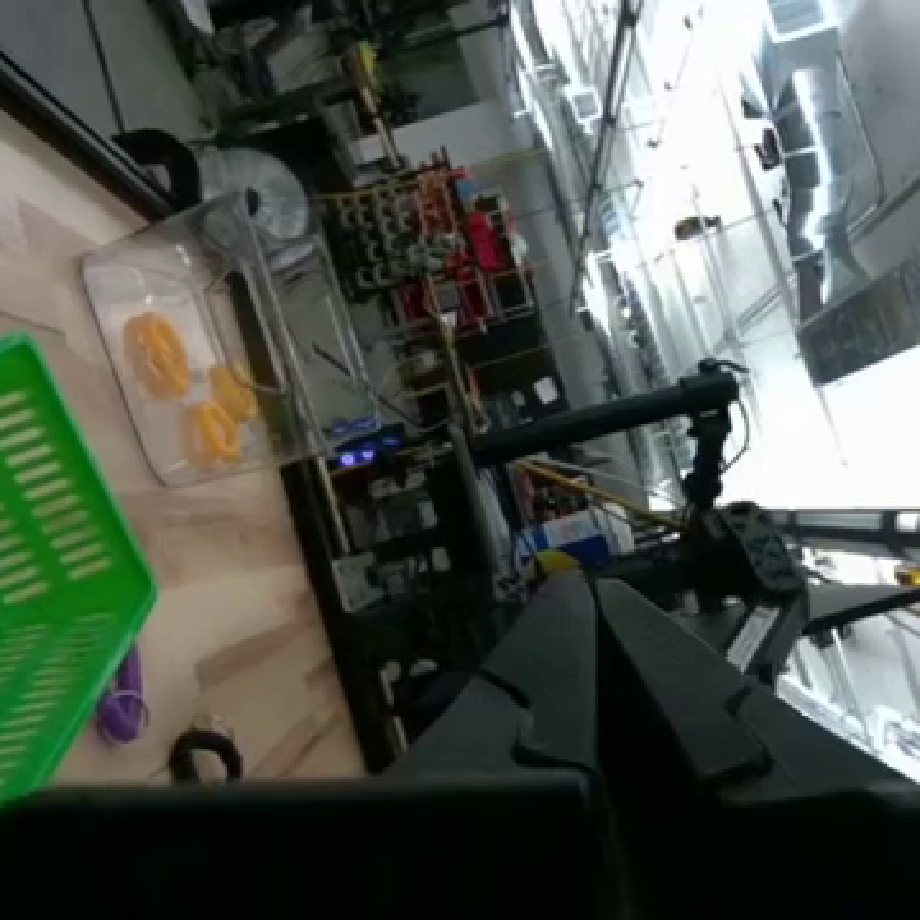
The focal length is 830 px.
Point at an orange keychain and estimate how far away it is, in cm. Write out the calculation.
Location: (154, 348)
Edge pixels: (139, 315), (176, 397)
Size in pixels = sqrt((176 - 139)^2 + (397 - 315)^2) = 90 px
True size: about 5.8 cm
Distance = focal length * true size / size in pixels = 830 * 5.8 / 90 = 53.5 cm
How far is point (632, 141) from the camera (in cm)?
429.9
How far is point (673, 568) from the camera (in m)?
0.71
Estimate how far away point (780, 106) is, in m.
3.66
